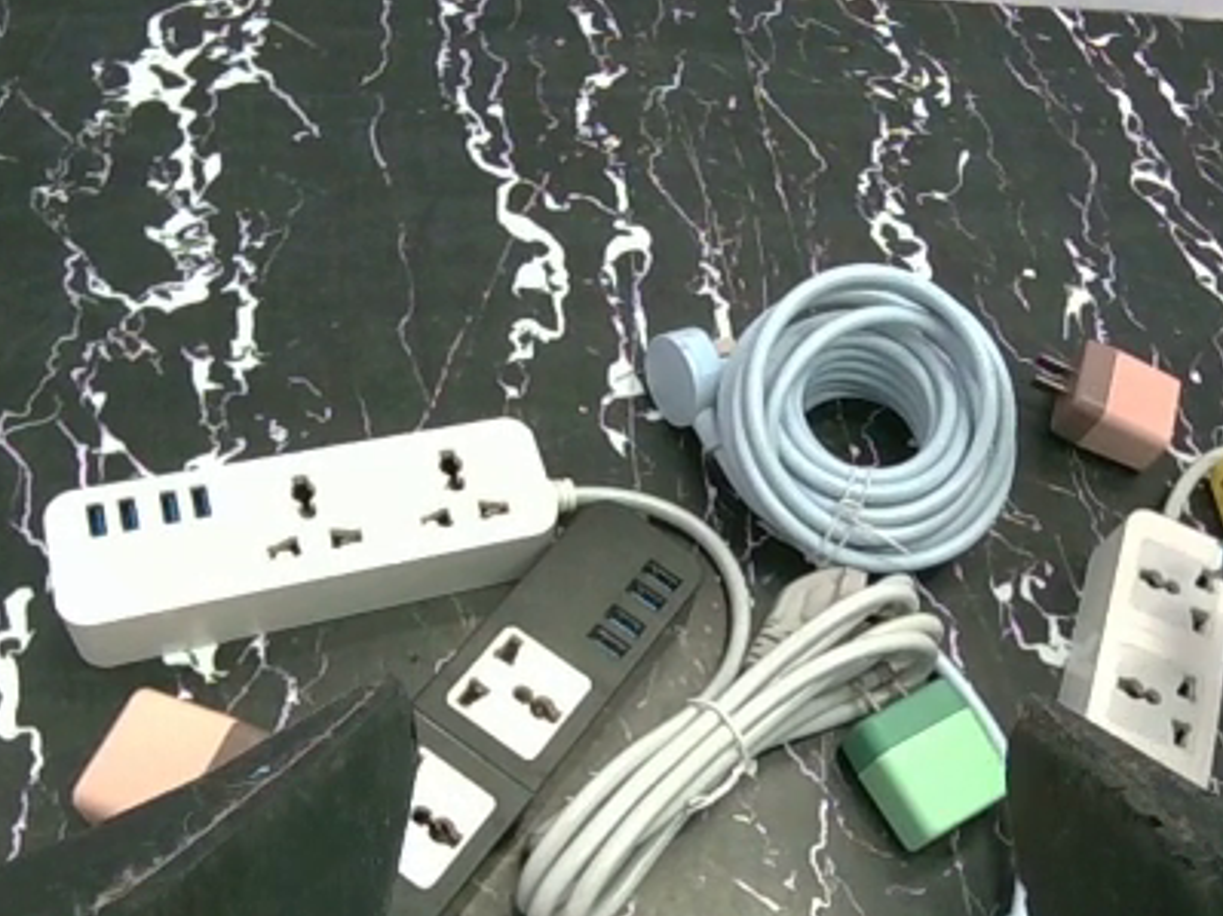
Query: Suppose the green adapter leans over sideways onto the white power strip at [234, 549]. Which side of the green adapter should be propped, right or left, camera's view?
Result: left
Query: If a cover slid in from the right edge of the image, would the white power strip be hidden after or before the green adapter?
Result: after
